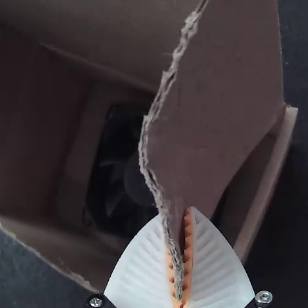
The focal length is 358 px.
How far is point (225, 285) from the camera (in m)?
0.108
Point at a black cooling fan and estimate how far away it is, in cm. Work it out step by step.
Pixel: (115, 183)
Edges: (108, 113), (125, 238)
Apparent span = sqrt((125 - 108)^2 + (238 - 113)^2) = 126 px
Physical span ≈ 9.1 cm
Distance = focal length * physical span / apparent span = 358 * 9.1 / 126 = 25.9 cm
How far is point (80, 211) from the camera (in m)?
0.280
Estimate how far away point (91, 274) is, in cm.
19.3
